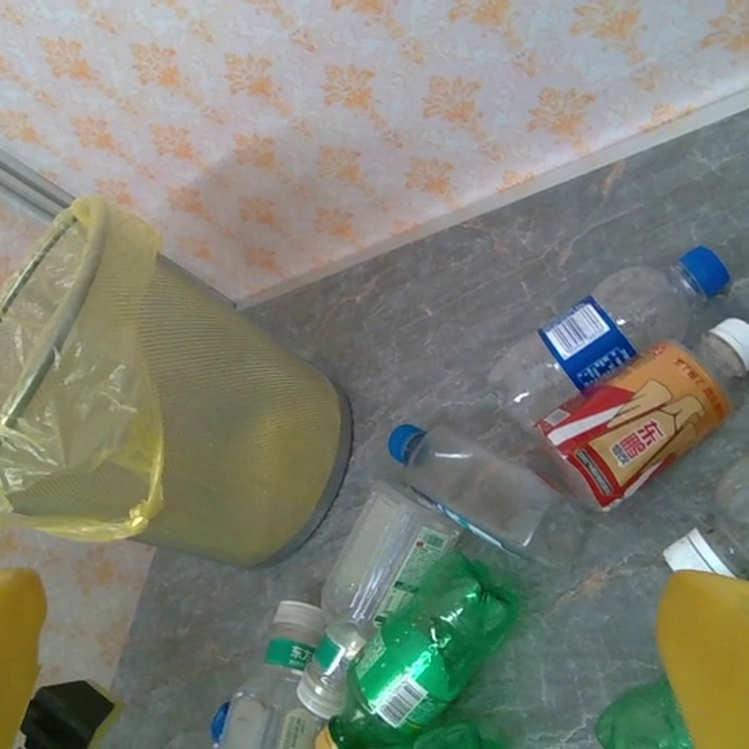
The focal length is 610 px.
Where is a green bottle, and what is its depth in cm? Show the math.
Position in the image: (429, 648)
Edge pixels: (377, 637), (452, 699)
Apparent size = sqrt((452 - 377)**2 + (699 - 637)**2) = 97 px
Real size ~ 5.6 cm
Distance from the camera = focal length * real size / apparent size = 610 * 5.6 / 97 = 35.2 cm
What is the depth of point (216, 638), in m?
0.581
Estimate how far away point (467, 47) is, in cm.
49.5
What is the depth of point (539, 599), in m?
0.382
